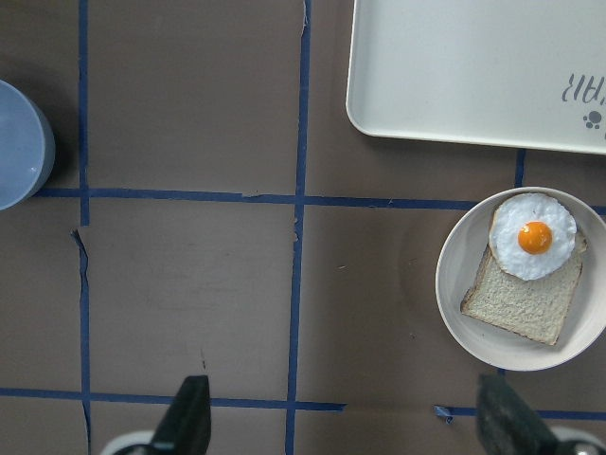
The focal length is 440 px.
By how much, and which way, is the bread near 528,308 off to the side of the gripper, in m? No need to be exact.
0.23 m right.
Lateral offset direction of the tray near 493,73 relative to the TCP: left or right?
Right.
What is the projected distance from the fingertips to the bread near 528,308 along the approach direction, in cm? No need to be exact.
31 cm.
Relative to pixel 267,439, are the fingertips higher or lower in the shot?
Higher.
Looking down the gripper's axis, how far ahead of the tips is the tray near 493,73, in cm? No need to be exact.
34 cm.
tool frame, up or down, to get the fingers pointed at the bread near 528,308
Down.
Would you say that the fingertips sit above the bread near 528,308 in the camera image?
No.
